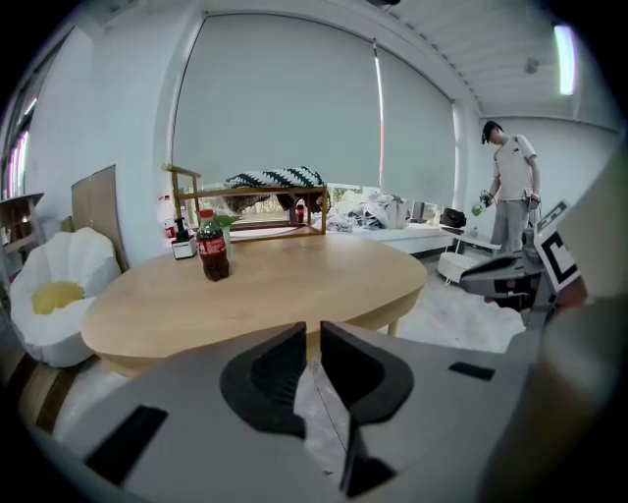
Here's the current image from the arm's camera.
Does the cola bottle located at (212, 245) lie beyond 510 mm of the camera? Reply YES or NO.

NO

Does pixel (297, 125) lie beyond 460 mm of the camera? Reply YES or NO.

YES

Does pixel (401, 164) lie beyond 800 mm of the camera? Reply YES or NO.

YES

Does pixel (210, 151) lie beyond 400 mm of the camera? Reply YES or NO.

YES

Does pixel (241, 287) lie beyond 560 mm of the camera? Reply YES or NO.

NO

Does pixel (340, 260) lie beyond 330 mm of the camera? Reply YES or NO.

YES

